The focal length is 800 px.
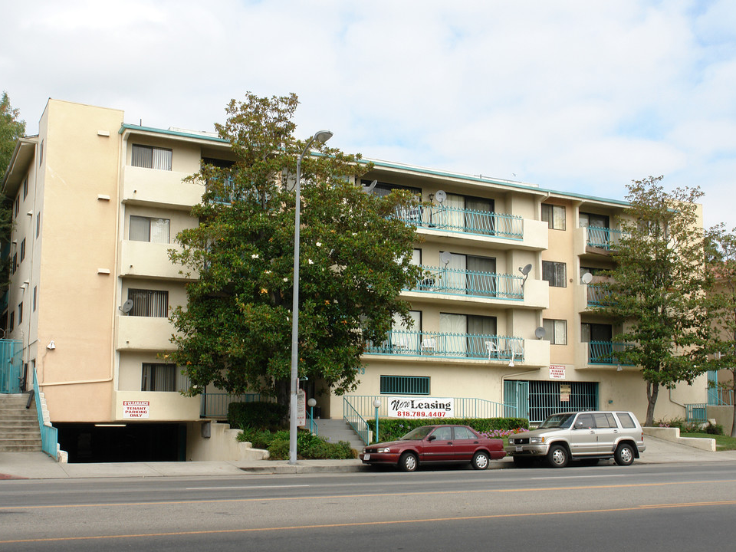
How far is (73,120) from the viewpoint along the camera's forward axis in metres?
27.4

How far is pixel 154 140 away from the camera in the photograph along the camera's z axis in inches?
1111

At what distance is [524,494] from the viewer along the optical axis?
13972mm

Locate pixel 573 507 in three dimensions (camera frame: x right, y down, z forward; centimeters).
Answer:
(312, 352, 1229)

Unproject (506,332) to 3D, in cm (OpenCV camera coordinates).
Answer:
(574, 234, 3356)

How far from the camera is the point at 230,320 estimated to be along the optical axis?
2403 centimetres

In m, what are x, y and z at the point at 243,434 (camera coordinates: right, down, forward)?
(-3.84, 4.87, 24.51)

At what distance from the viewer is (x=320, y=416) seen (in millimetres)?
29451

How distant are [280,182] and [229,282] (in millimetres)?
4711

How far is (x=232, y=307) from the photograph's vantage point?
24283 millimetres

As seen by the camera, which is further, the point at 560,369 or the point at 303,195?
the point at 560,369

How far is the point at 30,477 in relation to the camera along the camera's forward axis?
59.5 feet

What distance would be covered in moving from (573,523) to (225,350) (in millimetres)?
14303

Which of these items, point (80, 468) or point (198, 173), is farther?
point (198, 173)

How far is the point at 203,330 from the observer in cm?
2431

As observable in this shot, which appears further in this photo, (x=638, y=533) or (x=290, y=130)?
(x=290, y=130)

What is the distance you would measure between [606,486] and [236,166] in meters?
15.6

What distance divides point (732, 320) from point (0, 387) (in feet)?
93.6

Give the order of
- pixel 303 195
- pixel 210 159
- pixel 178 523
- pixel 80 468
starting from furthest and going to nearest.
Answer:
pixel 210 159 > pixel 303 195 > pixel 80 468 > pixel 178 523

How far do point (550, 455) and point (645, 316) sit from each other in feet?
37.6

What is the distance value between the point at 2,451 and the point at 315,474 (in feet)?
30.8

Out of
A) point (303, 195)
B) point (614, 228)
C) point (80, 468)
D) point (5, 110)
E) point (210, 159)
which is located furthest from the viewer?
point (5, 110)

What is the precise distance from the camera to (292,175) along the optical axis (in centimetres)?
2713
